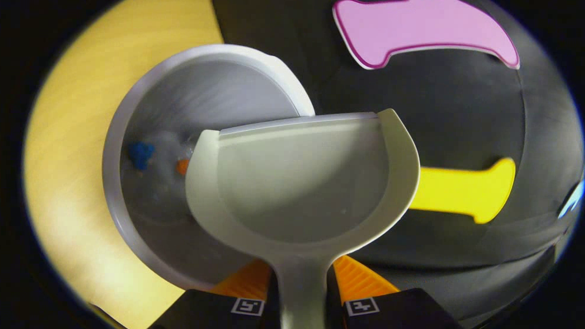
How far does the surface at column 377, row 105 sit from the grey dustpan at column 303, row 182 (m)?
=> approx 0.189 meters
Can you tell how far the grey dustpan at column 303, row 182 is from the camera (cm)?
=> It's 17.0 centimeters away.
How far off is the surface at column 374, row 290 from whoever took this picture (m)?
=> 0.072 meters.
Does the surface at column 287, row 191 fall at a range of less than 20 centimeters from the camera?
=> yes
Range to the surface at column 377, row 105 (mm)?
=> Maybe 253 millimeters.
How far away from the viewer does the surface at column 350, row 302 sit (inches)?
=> About 2.4 inches.
